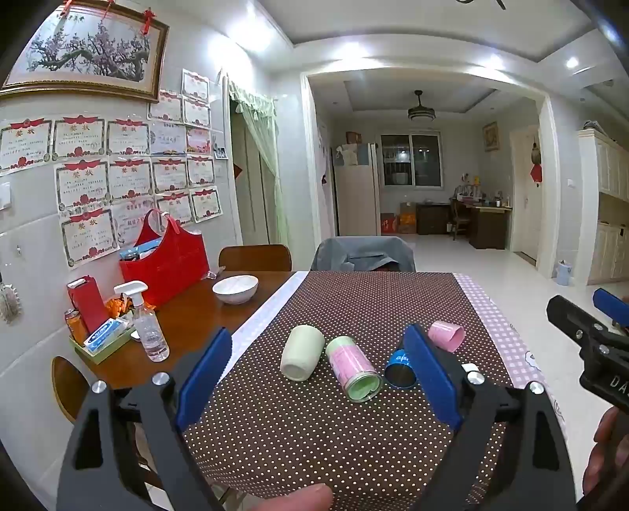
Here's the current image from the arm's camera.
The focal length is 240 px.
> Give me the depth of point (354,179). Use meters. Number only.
3.88
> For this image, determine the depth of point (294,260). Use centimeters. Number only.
281
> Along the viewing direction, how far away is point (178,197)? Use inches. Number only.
45
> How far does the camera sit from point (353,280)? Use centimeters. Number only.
92
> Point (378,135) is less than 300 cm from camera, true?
No.
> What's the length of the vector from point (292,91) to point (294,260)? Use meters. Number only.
1.98
